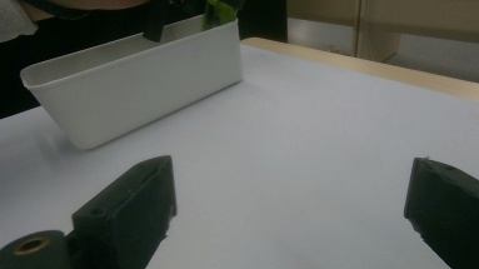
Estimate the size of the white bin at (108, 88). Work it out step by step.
True size ≈ 25.4 cm
Opposite edges: (47, 110), (239, 54)
Size in pixels = √((239 - 47)² + (110 - 54)²) = 200 px
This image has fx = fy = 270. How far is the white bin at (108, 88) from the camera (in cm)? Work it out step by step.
Distance = focal length · true size / size in pixels = 270 · 25.4 / 200 = 34.3 cm
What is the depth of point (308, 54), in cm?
56.5
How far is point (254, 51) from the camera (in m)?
0.552
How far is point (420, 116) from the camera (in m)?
0.319
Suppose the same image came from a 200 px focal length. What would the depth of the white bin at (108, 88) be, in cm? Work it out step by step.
Distance = focal length · true size / size in pixels = 200 · 25.4 / 200 = 25.4 cm
